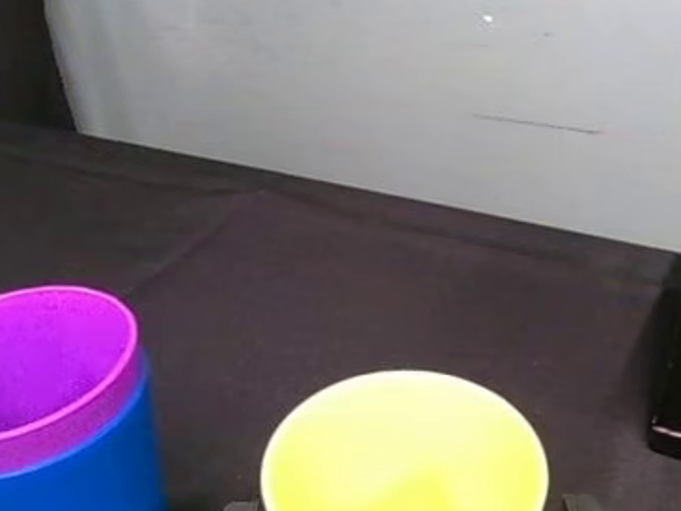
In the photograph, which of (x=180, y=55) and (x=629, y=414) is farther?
(x=180, y=55)

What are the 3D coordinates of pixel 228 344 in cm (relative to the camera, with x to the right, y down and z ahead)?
(-5.2, 4.2, 34.2)

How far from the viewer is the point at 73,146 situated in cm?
56.5

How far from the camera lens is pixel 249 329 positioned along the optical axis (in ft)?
1.151

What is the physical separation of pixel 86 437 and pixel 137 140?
0.839m

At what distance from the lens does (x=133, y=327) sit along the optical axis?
19.4cm

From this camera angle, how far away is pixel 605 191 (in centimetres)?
65.7

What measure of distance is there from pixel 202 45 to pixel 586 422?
26.45 inches

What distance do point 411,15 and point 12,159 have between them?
0.364m

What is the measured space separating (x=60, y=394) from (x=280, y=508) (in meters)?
0.095

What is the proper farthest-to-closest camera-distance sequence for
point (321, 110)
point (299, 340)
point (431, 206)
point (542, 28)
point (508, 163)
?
1. point (321, 110)
2. point (508, 163)
3. point (542, 28)
4. point (431, 206)
5. point (299, 340)

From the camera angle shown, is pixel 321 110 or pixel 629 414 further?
pixel 321 110

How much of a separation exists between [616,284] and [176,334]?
21.6 cm

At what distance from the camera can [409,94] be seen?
71.8 cm

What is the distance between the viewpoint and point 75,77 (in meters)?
0.972

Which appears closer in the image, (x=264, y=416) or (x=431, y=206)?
(x=264, y=416)

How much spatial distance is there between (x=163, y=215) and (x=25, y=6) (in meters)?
0.461

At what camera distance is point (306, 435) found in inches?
7.06

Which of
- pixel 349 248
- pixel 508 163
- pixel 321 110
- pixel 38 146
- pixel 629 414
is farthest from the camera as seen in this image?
pixel 321 110

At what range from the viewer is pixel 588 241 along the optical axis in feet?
1.293

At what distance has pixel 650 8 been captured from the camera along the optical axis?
22.35 inches

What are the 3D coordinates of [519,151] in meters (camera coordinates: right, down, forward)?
(0.167, -0.096, 0.685)

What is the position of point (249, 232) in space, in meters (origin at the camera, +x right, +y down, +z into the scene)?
(-0.053, -0.013, 0.430)
